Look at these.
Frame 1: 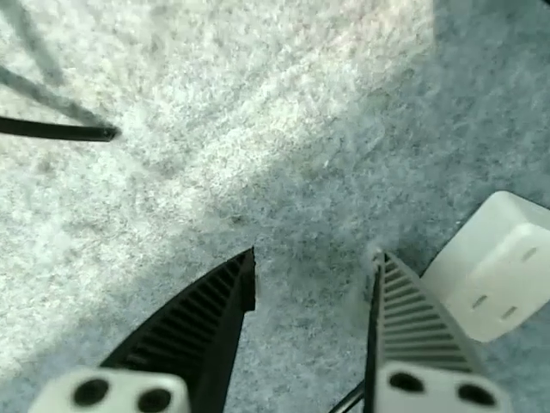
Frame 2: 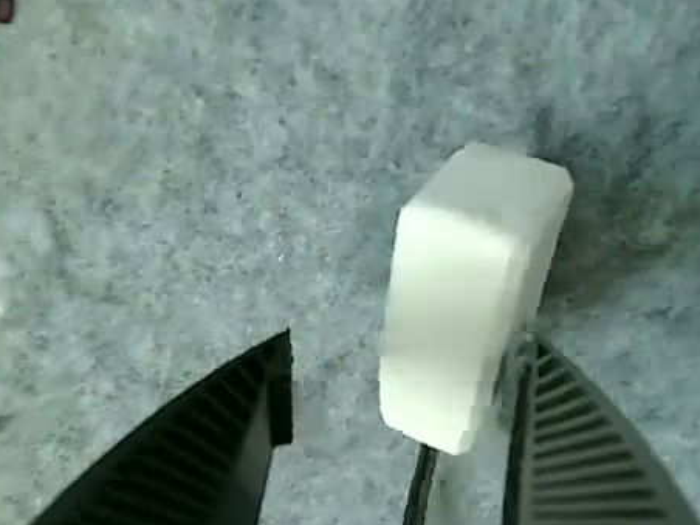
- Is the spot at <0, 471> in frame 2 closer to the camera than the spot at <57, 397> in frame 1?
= Nope.
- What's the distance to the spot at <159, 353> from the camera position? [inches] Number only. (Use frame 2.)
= 5.9
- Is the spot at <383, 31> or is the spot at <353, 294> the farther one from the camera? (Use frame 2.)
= spot at <353, 294>
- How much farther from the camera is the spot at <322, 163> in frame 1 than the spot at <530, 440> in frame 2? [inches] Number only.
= 0.9
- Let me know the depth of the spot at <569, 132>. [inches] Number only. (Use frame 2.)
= 5.0
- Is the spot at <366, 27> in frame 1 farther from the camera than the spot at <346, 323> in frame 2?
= Nope.
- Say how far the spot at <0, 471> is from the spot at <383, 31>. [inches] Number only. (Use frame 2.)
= 5.3
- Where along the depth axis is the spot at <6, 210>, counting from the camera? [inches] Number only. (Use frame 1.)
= 5.2
